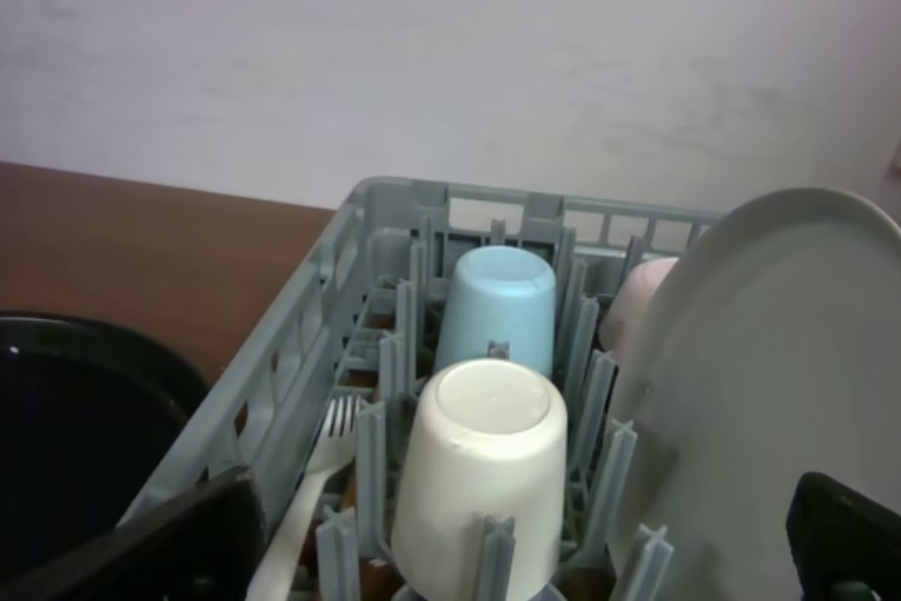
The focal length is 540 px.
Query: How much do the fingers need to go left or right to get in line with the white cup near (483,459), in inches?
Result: Best guess: 0.5 in left.
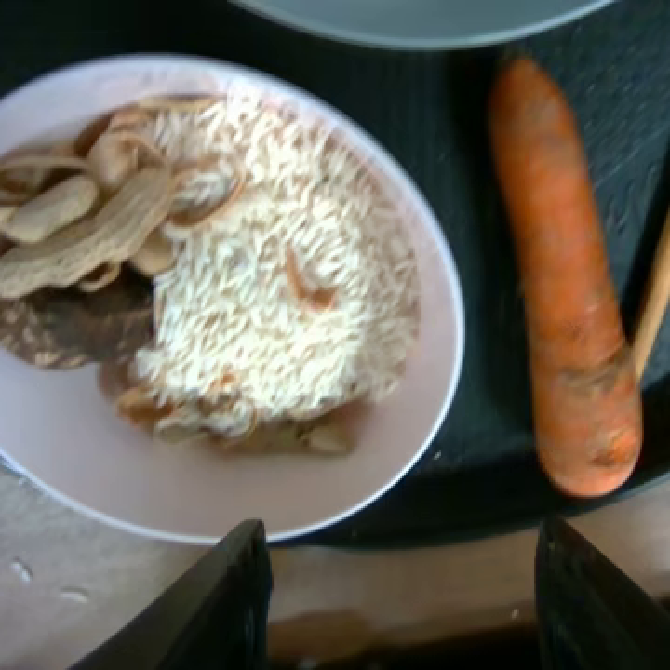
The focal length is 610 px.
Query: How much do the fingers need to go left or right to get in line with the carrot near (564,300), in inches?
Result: Best guess: 1.7 in right.
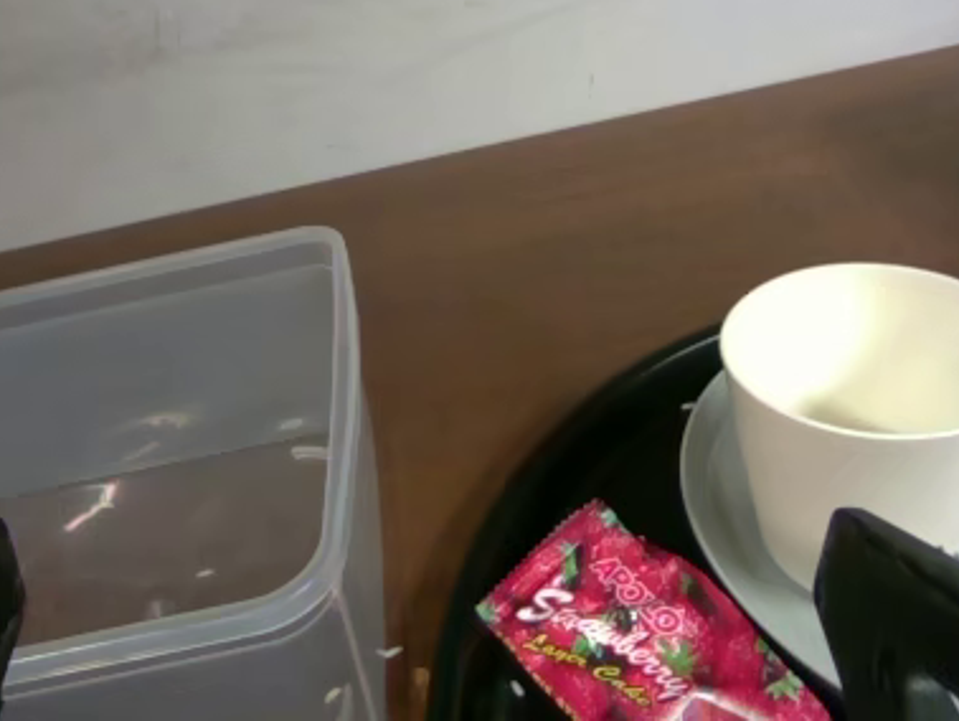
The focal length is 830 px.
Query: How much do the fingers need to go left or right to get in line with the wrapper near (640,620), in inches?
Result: Best guess: 2.6 in right.
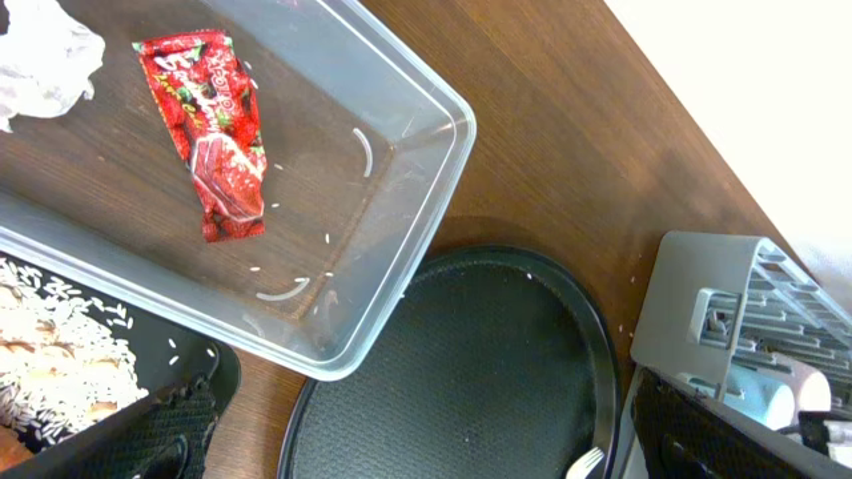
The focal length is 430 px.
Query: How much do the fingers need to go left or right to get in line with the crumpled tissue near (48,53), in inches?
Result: Best guess: 8.2 in left.
